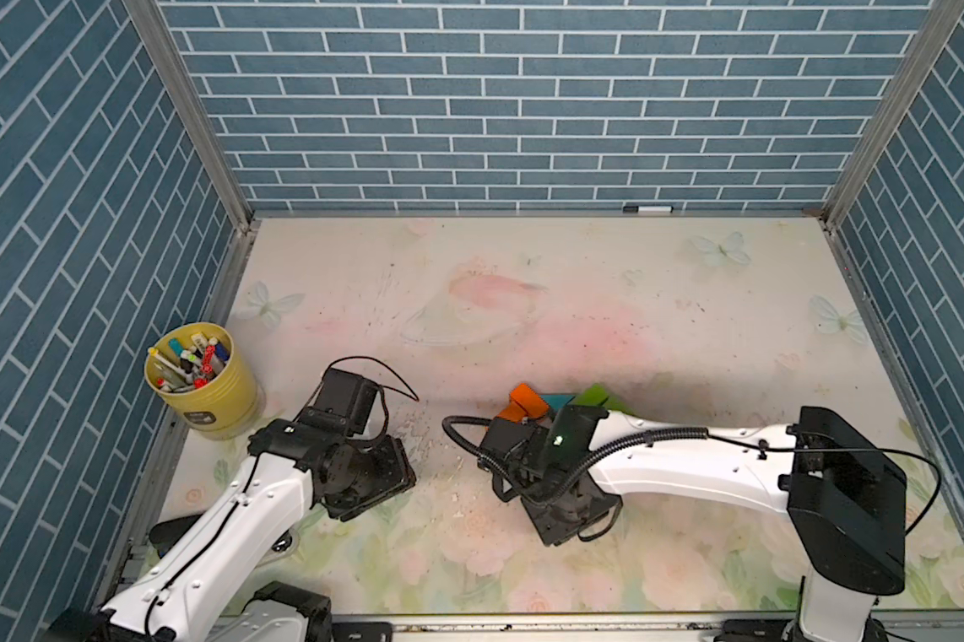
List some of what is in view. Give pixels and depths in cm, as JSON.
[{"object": "yellow pen cup", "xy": [197, 370], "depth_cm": 90.0}]
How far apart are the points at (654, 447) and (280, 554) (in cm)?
56.3
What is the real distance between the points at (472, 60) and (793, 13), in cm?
50.3
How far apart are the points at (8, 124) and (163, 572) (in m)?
0.547
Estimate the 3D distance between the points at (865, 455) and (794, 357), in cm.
57.7
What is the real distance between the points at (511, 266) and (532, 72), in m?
0.344
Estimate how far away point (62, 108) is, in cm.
77.7
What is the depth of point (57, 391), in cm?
76.5
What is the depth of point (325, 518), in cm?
86.1
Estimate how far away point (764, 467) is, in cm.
48.8
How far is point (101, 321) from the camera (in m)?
0.851
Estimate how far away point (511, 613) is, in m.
0.794
